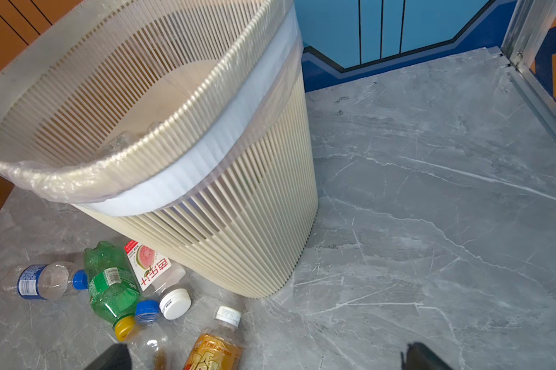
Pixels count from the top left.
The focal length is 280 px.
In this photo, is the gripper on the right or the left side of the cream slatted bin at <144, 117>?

right

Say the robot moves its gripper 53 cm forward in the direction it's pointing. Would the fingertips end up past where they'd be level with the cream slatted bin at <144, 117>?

yes

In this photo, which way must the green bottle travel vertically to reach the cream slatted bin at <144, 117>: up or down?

up

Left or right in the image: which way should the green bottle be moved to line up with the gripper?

right

